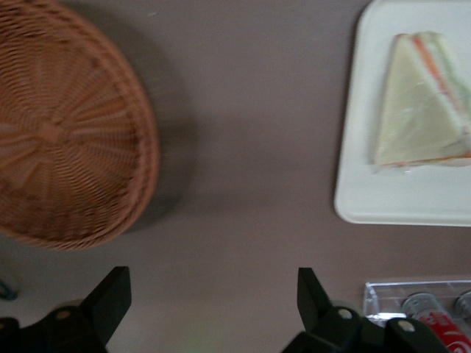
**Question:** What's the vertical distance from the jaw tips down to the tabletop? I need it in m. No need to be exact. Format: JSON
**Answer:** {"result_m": 0.22}

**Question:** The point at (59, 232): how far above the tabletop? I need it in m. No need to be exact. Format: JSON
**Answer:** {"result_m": 0.05}

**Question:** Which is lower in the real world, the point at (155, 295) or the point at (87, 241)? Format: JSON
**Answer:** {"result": "point at (155, 295)"}

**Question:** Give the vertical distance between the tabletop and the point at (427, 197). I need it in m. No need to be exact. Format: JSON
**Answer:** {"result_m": 0.00}

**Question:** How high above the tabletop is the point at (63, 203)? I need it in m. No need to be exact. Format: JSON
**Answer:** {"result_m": 0.02}

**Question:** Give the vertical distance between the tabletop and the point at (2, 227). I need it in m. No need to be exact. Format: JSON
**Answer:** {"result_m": 0.05}

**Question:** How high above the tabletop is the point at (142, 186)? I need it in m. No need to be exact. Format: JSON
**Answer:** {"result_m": 0.05}

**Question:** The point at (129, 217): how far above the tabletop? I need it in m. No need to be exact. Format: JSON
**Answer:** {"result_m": 0.06}

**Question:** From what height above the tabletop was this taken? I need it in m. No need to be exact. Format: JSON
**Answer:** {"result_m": 0.35}

